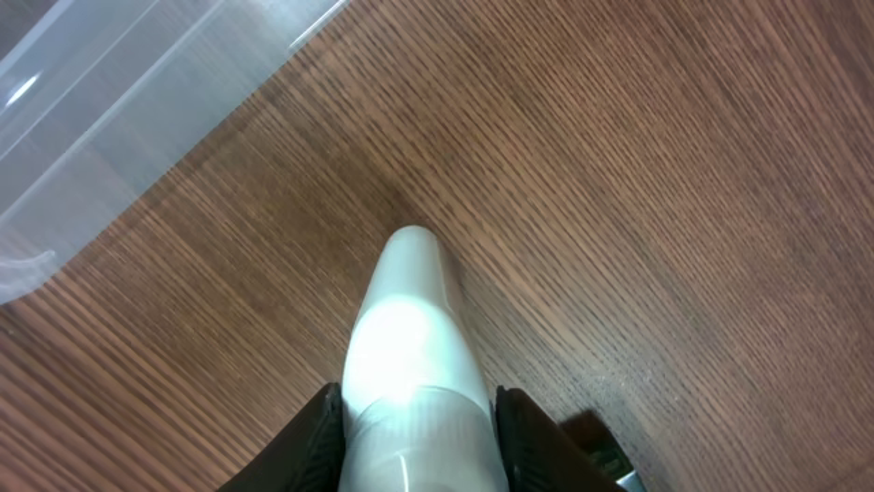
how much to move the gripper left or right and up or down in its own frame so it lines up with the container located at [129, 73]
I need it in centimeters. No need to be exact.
left 11 centimeters, then up 6 centimeters

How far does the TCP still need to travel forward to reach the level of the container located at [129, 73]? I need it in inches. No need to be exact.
4 inches

